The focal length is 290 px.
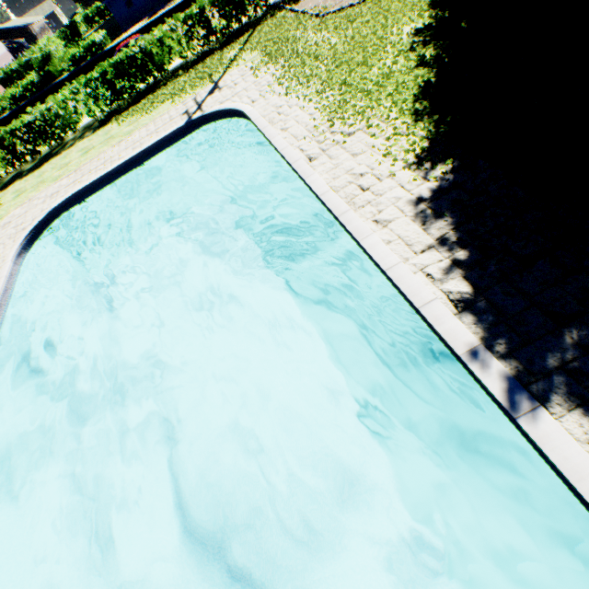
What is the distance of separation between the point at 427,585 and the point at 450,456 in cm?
181

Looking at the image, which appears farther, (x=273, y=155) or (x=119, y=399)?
(x=273, y=155)

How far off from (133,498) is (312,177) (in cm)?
845

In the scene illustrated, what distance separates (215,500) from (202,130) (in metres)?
12.5

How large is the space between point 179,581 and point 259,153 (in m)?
12.8

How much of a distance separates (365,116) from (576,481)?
778cm

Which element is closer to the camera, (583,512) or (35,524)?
(583,512)

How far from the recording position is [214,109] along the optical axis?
1115cm

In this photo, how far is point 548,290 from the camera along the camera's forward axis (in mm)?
3773

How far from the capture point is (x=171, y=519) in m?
6.20

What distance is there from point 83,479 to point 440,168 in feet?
36.2

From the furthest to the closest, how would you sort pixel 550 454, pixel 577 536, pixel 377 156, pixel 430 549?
pixel 377 156 → pixel 430 549 → pixel 577 536 → pixel 550 454

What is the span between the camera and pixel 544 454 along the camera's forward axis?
9.78ft

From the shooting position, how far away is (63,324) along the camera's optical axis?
11062 millimetres

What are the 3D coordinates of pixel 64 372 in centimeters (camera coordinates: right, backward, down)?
(-782, -1003, 265)

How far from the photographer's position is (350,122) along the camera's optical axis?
7.48 m

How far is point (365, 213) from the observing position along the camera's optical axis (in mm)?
5621

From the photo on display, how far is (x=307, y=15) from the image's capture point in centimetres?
1320

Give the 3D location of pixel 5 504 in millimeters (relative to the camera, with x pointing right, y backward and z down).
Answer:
(-6692, -6809, 4862)

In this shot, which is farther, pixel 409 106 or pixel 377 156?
pixel 409 106

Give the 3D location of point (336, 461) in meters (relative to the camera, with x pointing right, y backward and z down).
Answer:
(0.81, -5.67, 3.22)

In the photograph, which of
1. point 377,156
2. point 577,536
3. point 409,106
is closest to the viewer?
point 577,536

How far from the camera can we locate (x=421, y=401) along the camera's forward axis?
571 cm
